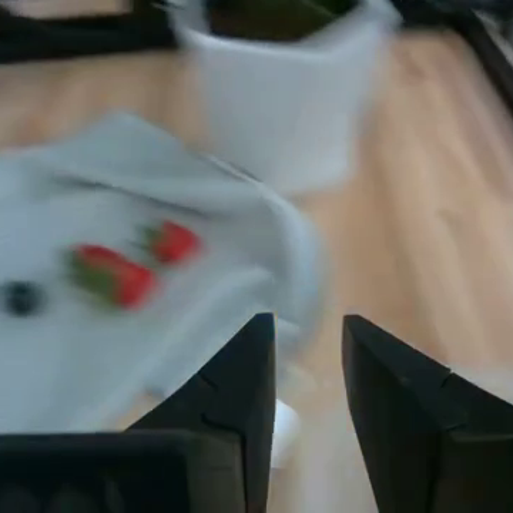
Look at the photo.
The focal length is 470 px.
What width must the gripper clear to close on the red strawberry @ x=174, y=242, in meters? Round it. About 0.03 meters.
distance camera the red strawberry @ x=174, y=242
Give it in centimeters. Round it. The red strawberry @ x=174, y=242 sits about 33 centimeters away.
